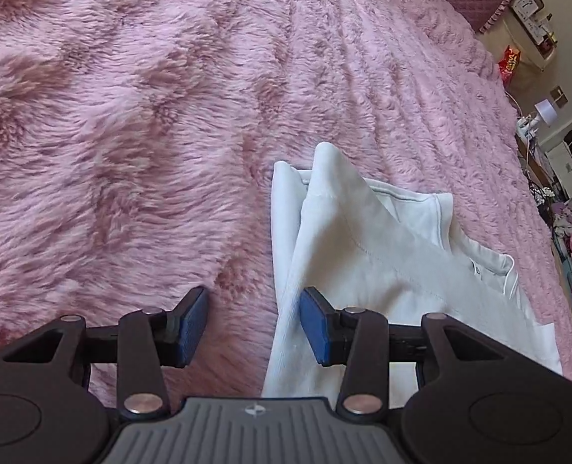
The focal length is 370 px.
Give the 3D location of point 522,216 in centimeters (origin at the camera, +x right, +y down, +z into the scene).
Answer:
(49.3, -2.3, 66.7)

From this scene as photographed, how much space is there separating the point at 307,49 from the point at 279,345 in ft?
1.030

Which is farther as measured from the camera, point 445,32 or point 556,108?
point 556,108

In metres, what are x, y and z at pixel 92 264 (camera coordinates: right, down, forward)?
(-0.076, 0.014, 0.133)

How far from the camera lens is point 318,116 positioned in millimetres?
299

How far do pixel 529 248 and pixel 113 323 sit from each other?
2.299ft

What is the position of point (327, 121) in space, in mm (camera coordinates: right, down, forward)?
(36, -92, 304)

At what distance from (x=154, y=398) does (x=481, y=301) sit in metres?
0.356

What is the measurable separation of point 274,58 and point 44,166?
9.03 inches

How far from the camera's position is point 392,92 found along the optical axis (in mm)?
488

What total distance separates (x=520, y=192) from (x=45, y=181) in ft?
2.937

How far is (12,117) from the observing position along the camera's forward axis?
13.0cm

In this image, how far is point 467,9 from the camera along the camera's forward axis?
137.2 centimetres

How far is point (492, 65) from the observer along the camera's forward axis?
122.9 cm

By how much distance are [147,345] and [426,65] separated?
2.790 feet

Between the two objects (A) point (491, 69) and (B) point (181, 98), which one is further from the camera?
(A) point (491, 69)

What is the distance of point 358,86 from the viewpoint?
0.414 metres

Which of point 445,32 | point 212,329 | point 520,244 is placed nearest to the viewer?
point 212,329

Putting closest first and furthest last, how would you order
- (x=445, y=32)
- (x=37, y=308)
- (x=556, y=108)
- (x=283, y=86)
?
(x=37, y=308)
(x=283, y=86)
(x=445, y=32)
(x=556, y=108)

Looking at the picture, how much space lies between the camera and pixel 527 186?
0.837 m

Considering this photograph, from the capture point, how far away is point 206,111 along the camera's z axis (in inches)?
8.60

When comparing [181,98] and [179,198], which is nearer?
[179,198]

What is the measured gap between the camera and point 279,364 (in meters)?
0.152
